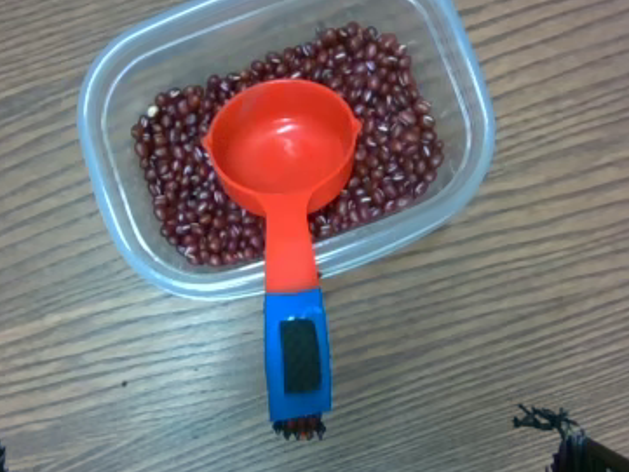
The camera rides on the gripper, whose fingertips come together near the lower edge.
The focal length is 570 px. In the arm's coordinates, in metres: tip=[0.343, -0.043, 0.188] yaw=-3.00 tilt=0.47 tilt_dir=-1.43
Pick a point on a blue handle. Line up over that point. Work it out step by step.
Blue handle: at (297, 342)
Going straight down, the gripper lands at: (281, 367)
Error right in the picture ~ 0.006 m
Error up in the picture ~ 0.008 m
Picture right, in the arm's axes = (cos(yaw), sin(yaw)) = (cos(-3.00), sin(-3.00)) = (-0.990, -0.141)
Picture up, in the arm's axes = (-sin(yaw), cos(yaw)) = (0.141, -0.990)
Move = error right * picture right + error up * picture up = 0.006 * (-0.990, -0.141) + 0.008 * (0.141, -0.990) = (-0.005, -0.009) m
Target = tip + move = (0.343, -0.043) + (-0.005, -0.009) = (0.338, -0.052) m
Length of the move = sqrt((-0.005)**2 + (-0.009)**2) = 0.010 m
Lined up to begin with (within 0.02 m)? 0.010 < 0.02, so yes
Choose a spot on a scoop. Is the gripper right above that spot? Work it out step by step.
Scoop: at (281, 134)
Going straight down, the gripper lands at: (281, 367)
Error right in the picture ~ 0.000 m
Error up in the picture ~ 0.099 m
Picture right, in the arm's axes = (cos(yaw), sin(yaw)) = (cos(-3.00), sin(-3.00)) = (-0.990, -0.141)
Picture up, in the arm's axes = (-sin(yaw), cos(yaw)) = (0.141, -0.990)
Move = error right * picture right + error up * picture up = 0.000 * (-0.990, -0.141) + 0.099 * (0.141, -0.990) = (0.014, -0.098) m
Target = tip + move = (0.343, -0.043) + (0.014, -0.098) = (0.357, -0.141) m
Length of the move = sqrt(0.014**2 + (-0.098)**2) = 0.099 m
Lined up (within 0.02 m)? 0.099 >= 0.02, so no
